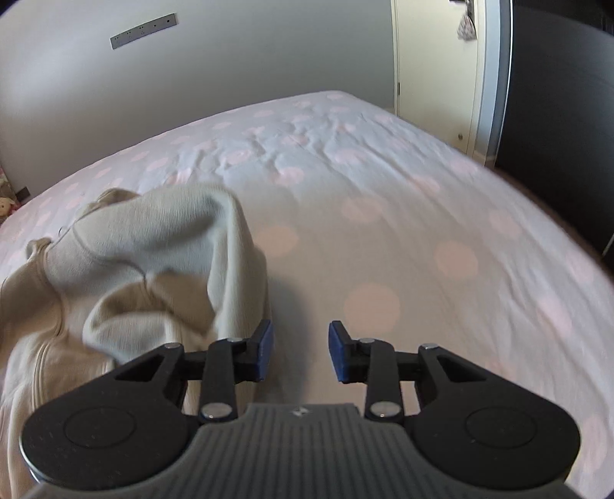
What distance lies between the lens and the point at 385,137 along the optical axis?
625 mm

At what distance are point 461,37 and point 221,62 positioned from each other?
1.421 metres

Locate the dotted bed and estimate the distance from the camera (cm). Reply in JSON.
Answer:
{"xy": [403, 184], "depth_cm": 47.8}

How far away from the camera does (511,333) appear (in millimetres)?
259

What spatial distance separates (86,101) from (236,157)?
1.477 m

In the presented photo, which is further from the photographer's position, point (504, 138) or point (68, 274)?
point (504, 138)

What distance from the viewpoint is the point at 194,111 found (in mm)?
1514

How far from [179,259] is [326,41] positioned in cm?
185.1

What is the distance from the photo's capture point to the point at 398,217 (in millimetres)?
415

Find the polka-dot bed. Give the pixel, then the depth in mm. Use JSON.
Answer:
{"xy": [383, 215], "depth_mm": 424}

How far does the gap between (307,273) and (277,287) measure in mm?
42

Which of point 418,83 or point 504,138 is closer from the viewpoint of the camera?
point 504,138

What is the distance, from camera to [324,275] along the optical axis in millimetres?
353

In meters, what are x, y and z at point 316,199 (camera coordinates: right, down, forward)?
(0.021, -0.100, 0.470)

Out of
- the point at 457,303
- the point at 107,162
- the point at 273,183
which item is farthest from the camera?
the point at 107,162

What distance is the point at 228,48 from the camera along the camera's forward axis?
133.4 cm

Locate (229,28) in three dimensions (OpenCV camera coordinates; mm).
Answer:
(-435, -1359, 1248)

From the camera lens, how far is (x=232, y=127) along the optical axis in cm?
78.4

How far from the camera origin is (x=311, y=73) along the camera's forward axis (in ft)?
5.260
